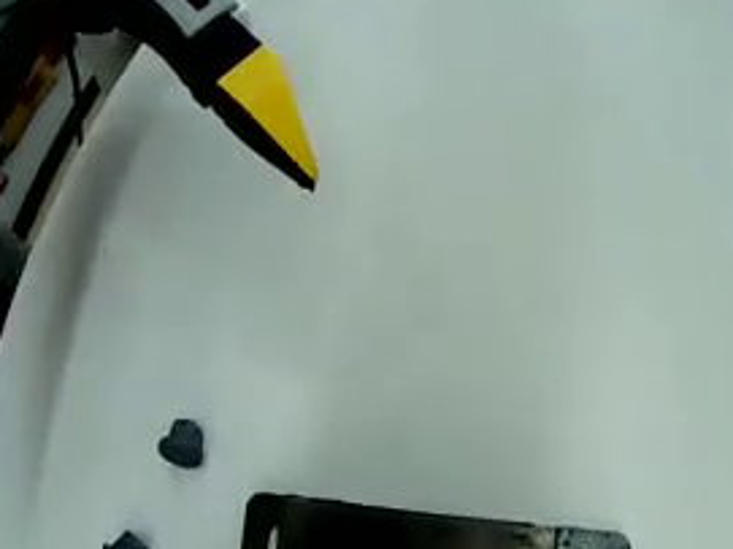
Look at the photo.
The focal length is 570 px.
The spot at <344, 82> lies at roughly thirty centimetres from the camera.
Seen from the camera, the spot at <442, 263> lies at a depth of twenty-three centimetres.
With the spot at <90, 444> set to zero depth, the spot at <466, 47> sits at six centimetres.
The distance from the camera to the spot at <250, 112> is eighteen centimetres.
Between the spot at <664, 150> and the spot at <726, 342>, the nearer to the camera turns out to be the spot at <726, 342>.
